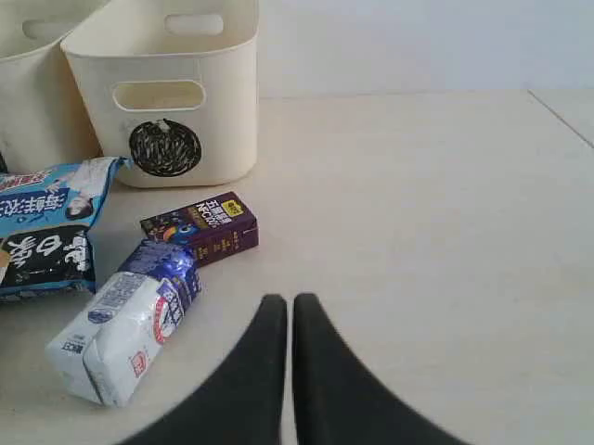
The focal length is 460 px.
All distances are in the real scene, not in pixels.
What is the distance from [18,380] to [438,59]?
1.959 ft

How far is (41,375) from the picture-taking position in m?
0.30

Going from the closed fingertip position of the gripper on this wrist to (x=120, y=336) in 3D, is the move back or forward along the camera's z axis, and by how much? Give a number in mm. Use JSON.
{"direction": "forward", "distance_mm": 151}

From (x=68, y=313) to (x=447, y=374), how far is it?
0.28 meters

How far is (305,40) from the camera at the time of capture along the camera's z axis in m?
0.62

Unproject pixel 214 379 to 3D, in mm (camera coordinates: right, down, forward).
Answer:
(-13, 30, 77)

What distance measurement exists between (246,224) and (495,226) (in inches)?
8.85

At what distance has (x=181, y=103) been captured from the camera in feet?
2.02

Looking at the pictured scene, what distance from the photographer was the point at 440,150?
1.748 feet

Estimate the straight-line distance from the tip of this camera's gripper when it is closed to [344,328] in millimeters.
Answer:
219

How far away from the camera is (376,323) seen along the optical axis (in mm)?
331

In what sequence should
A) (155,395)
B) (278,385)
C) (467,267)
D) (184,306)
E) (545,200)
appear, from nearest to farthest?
(278,385) → (155,395) → (184,306) → (467,267) → (545,200)

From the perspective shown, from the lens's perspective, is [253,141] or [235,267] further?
[253,141]

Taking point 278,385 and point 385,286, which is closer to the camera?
point 278,385

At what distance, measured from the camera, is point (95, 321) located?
0.28 metres

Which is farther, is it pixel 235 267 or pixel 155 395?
pixel 235 267

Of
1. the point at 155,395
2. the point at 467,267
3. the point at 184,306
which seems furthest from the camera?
the point at 467,267

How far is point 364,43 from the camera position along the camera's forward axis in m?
0.62

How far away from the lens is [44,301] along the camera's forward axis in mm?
356

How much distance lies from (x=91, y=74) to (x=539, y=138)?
49.2 cm

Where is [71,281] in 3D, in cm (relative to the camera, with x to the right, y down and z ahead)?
(-16.4, 5.8, 33.8)

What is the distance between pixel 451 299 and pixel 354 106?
1.184ft

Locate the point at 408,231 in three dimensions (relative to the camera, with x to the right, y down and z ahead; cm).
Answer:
(10.2, 2.6, 41.4)

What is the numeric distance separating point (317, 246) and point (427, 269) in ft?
0.31

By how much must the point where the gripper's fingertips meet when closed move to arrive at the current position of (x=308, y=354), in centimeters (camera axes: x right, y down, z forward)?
(0.3, -0.3, -3.5)

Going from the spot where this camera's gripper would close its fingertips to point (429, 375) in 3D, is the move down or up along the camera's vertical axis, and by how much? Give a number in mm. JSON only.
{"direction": "down", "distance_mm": 80}

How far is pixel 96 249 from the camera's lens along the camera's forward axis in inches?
15.94
